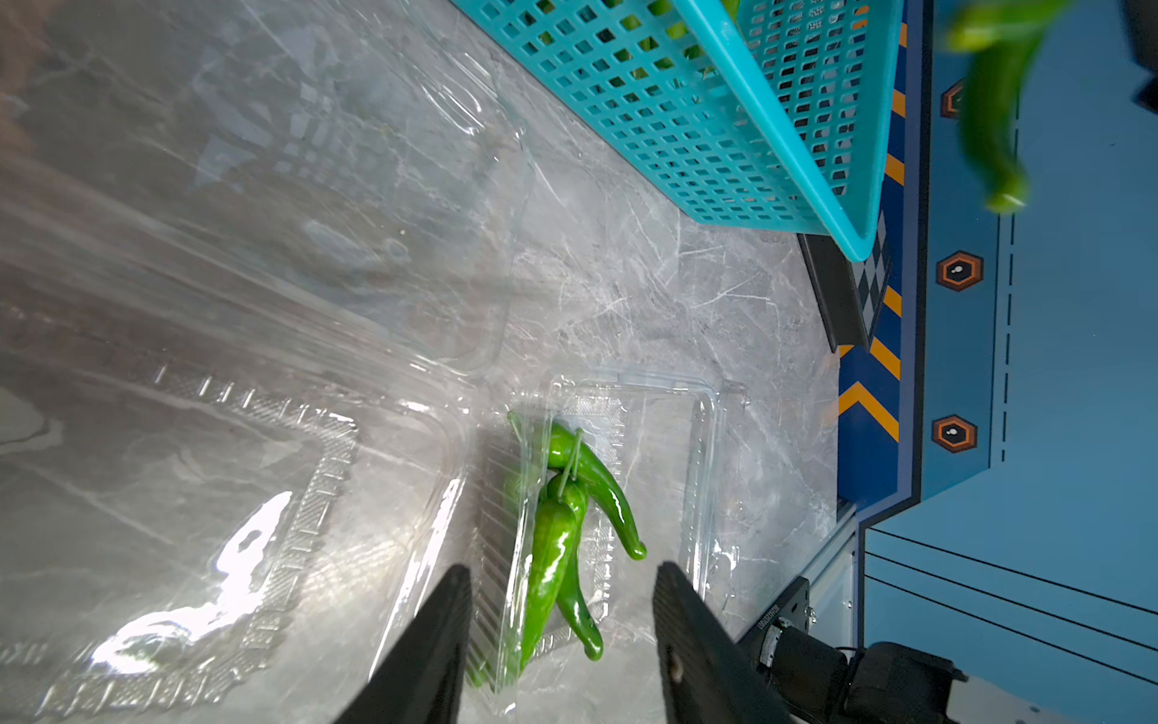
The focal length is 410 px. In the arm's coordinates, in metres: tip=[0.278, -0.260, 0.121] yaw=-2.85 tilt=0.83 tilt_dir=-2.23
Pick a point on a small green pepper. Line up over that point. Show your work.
Small green pepper: at (597, 478)
Where the gripper would land: (405, 478)
Error right in the image: about 0.098 m
Error up in the image: about -0.017 m
Image right, in the arm's axes = (cos(yaw), sin(yaw)) = (cos(-2.85), sin(-2.85)) = (-0.958, -0.287)
Image up, in the arm's axes = (-sin(yaw), cos(yaw)) = (0.287, -0.958)
Move = error right * image right + error up * image up = 0.098 * (-0.958, -0.287) + (-0.017) * (0.287, -0.958) = (-0.099, -0.012) m
Goal = tip + move = (0.278, -0.260) + (-0.099, -0.012) = (0.179, -0.272) m
Distance to move = sqrt((-0.099)^2 + (-0.012)^2) = 0.100 m
Lined up already (within 0.02 m)? 0.100 >= 0.02, so no
